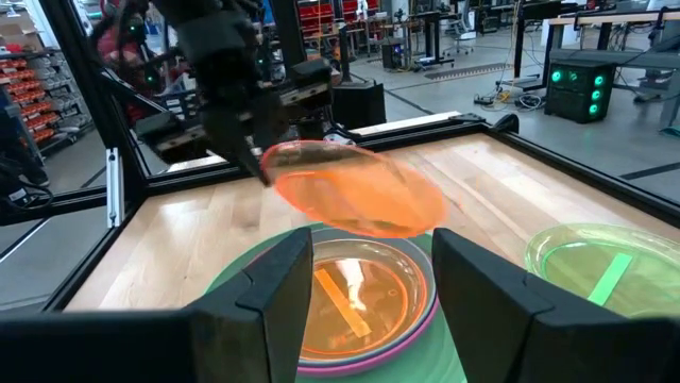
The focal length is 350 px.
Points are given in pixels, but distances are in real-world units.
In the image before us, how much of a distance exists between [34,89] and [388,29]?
15.500 feet

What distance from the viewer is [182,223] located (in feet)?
1.872

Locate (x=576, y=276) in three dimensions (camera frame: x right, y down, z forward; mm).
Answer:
(237, 85, 341)

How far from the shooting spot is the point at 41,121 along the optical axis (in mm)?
4000

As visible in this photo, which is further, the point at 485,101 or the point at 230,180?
the point at 485,101

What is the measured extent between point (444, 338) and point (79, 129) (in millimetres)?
5528

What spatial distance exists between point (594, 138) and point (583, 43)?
1.313m

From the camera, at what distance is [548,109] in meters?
3.336

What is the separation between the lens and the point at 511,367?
2.63 inches

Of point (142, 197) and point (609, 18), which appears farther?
point (609, 18)

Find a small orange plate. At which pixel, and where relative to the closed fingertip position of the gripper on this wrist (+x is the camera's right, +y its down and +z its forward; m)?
[356,303], offset (0.006, 0.084, 0.204)

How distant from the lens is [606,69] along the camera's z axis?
9.256ft

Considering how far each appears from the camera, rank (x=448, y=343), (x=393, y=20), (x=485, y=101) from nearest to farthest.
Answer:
(x=448, y=343)
(x=485, y=101)
(x=393, y=20)

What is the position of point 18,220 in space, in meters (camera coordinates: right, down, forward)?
(-0.622, 0.058, 0.665)

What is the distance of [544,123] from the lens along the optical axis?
122.58 inches

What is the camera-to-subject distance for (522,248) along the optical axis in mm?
388

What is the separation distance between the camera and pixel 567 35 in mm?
3360

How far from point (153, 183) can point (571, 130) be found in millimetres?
3240
